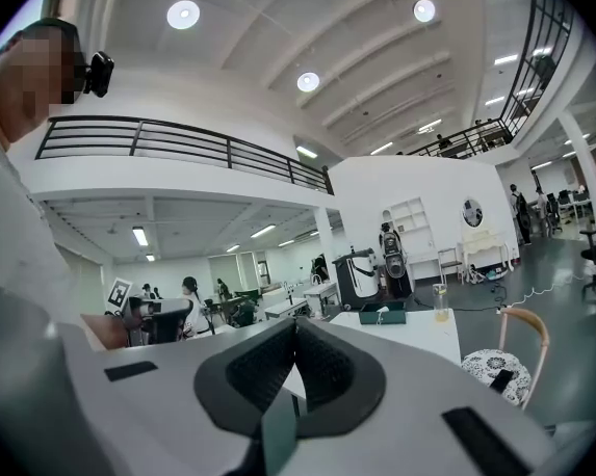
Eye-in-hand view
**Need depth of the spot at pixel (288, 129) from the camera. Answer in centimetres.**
Roughly 395.0 cm from the viewpoint.

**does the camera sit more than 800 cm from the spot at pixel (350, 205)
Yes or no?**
No.

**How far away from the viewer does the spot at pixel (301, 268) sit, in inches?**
Depth: 281.9 in.

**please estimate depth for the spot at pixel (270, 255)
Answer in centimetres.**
730.2 cm from the camera.

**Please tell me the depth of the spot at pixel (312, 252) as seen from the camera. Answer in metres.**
The camera is 7.182 m from the spot at pixel (312, 252).

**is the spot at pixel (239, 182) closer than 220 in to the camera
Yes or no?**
Yes.

